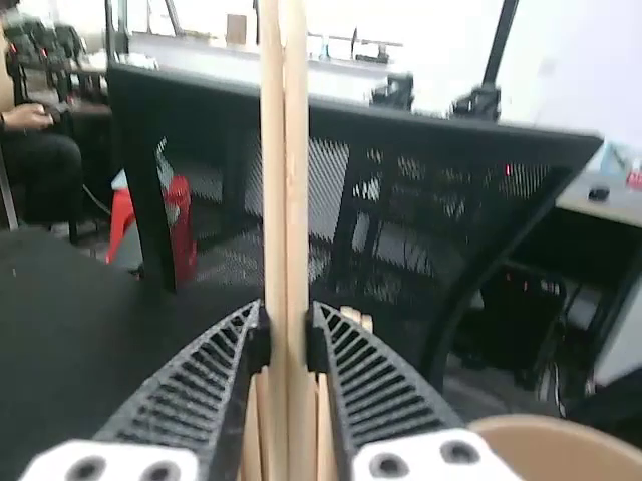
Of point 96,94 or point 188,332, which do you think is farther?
point 96,94

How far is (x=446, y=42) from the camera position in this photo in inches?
79.20

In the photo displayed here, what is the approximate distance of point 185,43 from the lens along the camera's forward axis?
257.3 centimetres

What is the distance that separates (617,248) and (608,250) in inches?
1.02

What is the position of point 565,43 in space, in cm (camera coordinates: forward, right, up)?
(177.9, 97.3, 74.3)

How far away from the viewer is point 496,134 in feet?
1.232

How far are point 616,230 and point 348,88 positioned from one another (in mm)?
1327

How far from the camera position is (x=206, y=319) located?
17.42 inches

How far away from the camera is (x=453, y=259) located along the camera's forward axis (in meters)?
0.518

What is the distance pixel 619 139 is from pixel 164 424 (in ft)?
6.910

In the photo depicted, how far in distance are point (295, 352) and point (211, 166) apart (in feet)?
1.048

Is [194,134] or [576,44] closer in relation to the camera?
[194,134]

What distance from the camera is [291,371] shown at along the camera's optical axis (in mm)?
132

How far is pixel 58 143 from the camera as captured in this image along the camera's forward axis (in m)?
1.613

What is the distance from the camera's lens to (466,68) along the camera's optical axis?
1.990 meters

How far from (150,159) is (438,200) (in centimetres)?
27.6

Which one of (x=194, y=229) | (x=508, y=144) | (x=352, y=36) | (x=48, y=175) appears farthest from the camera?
(x=352, y=36)

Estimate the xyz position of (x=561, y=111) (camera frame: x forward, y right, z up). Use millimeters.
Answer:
(1837, 987, 492)

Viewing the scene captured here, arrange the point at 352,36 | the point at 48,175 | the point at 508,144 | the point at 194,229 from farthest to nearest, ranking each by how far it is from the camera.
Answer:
the point at 352,36 > the point at 48,175 > the point at 194,229 > the point at 508,144

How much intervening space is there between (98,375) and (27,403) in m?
0.050

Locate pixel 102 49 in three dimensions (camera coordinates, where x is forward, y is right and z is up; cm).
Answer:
(229.5, -106.6, 92.6)

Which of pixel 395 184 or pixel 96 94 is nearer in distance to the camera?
pixel 395 184

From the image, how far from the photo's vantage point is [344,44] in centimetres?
227.6
